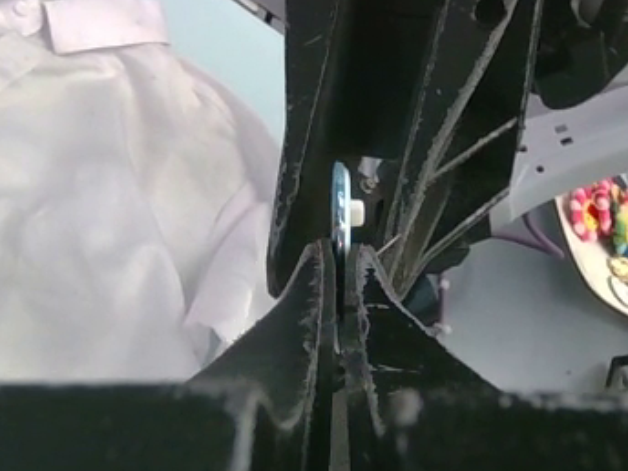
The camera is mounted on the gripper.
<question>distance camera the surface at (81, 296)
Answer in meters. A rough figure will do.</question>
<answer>0.43</answer>
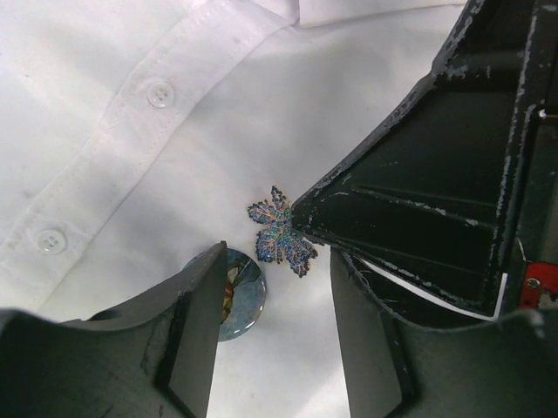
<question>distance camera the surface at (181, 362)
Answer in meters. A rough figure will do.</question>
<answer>0.08</answer>
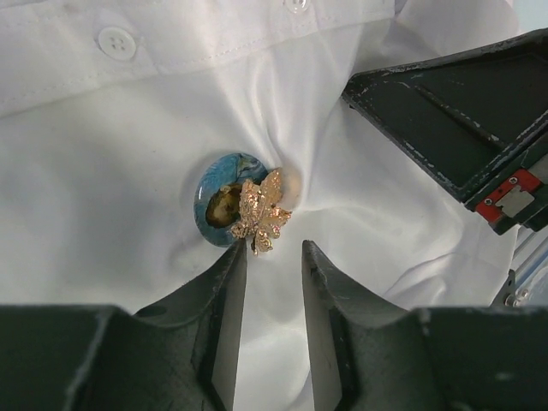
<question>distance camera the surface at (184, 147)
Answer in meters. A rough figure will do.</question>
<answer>0.14</answer>
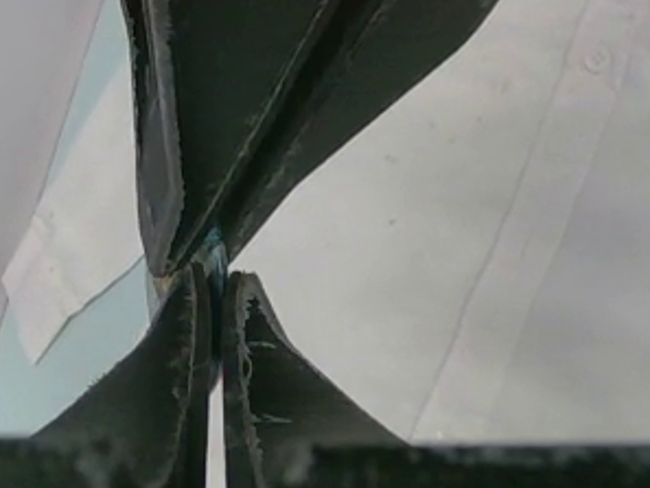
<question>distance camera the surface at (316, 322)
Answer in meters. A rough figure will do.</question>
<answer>0.46</answer>
